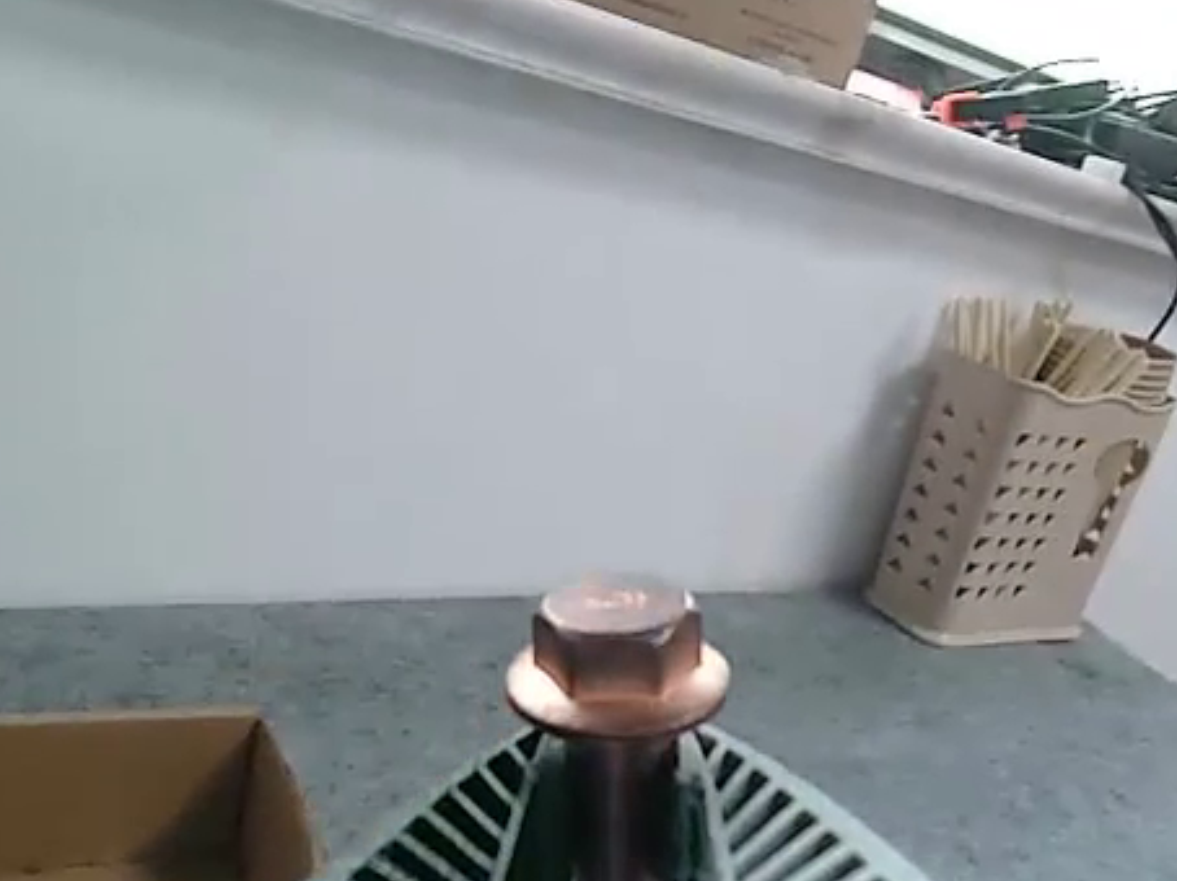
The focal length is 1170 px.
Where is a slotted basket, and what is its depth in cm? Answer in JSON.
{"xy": [1022, 478], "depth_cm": 68.4}
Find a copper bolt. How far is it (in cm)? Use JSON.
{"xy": [620, 672], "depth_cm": 11.2}
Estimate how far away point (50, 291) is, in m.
0.419
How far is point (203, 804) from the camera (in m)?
0.350
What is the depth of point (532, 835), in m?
0.117
